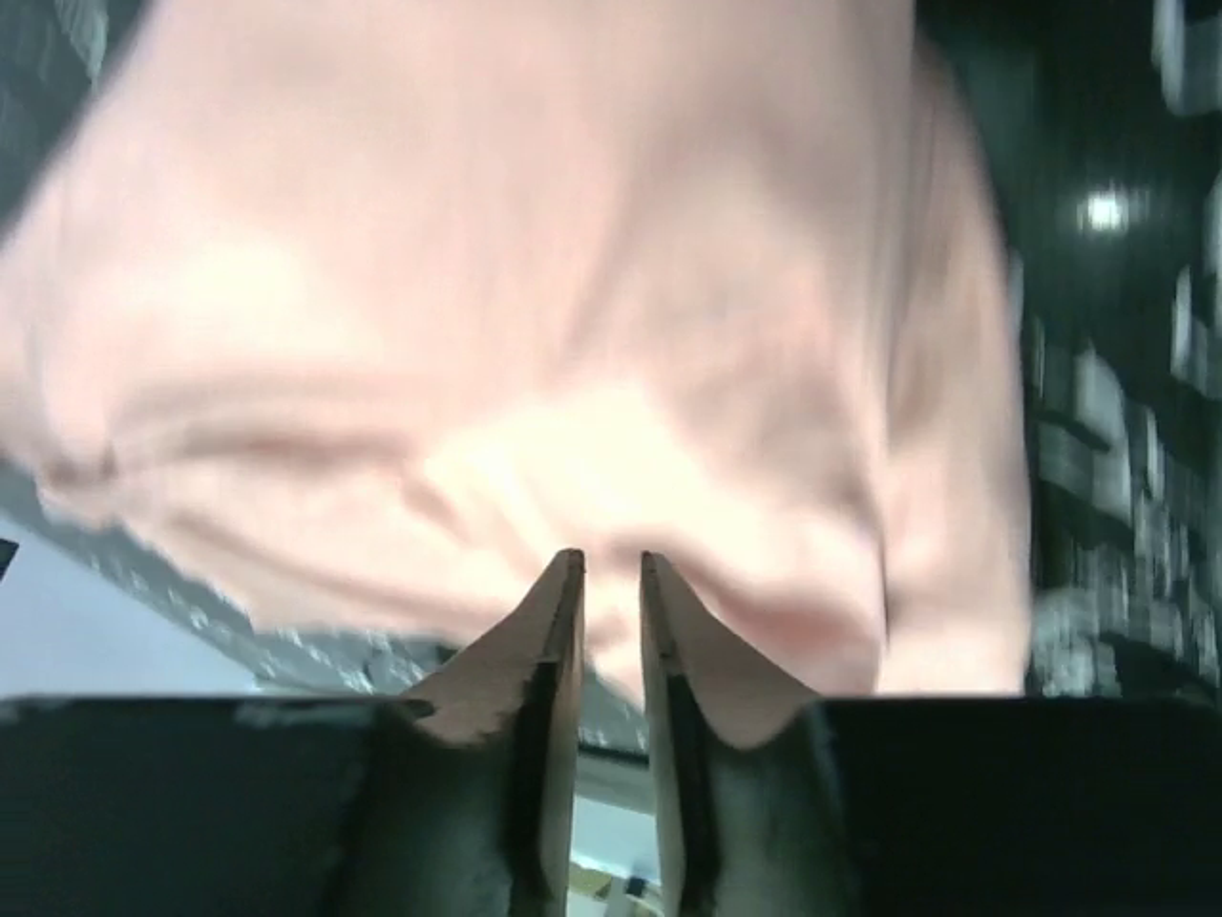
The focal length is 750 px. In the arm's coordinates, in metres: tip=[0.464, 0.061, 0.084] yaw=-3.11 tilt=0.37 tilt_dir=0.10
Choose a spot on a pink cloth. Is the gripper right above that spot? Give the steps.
Pink cloth: pixel (401, 300)
Where the gripper would land: (707, 348)
Error right in the image ≈ -0.098 m
Error up in the image ≈ -0.017 m, ignoring height (the point only appears above the landing spot because of the viewpoint)
Image right, in the arm's axes = (cos(yaw), sin(yaw)) = (cos(-3.11), sin(-3.11)) = (-1.000, -0.032)
Image up, in the arm's axes = (-sin(yaw), cos(yaw)) = (0.032, -1.000)
Move = error right · image right + error up · image up = -0.098 · (-1.000, -0.032) + (-0.017) · (0.032, -1.000) = (0.097, 0.020) m
New position = tip + move = (0.464, 0.061) + (0.097, 0.020) = (0.561, 0.081) m
Distance to move = √(0.097² + 0.020²) = 0.099 m
Lined up (within 0.02 m)? 0.099 ≥ 0.02, so no
